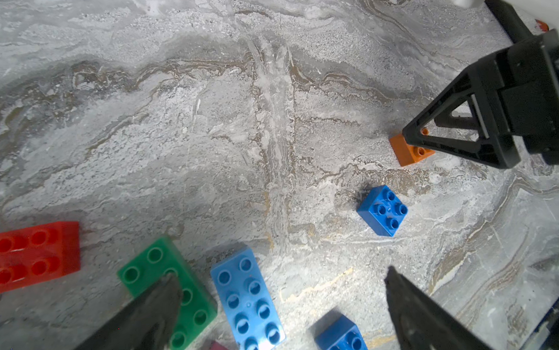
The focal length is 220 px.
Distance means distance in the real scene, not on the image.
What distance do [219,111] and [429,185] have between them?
232 mm

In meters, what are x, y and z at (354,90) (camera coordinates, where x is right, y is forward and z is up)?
(0.084, 0.240, 0.089)

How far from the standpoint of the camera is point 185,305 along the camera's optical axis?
0.493 feet

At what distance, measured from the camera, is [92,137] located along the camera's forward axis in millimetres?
172

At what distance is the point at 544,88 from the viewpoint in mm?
126

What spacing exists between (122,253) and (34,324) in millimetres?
57

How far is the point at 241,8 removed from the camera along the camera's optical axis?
22.5 cm

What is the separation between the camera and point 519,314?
0.774 ft

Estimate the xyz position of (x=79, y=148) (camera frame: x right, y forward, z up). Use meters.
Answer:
(-0.151, 0.169, 0.019)

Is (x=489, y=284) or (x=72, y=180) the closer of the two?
(x=72, y=180)

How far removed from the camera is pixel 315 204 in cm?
20.5

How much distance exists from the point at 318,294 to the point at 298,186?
0.286ft

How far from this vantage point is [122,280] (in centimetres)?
14.4

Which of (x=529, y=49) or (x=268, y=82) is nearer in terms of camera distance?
(x=529, y=49)

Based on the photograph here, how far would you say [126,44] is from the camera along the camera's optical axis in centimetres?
19.1

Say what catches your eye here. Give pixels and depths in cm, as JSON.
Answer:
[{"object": "blue square", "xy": [344, 345], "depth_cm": 17.3}]

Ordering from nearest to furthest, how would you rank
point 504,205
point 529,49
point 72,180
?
point 529,49
point 72,180
point 504,205

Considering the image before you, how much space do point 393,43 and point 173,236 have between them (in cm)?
31.5
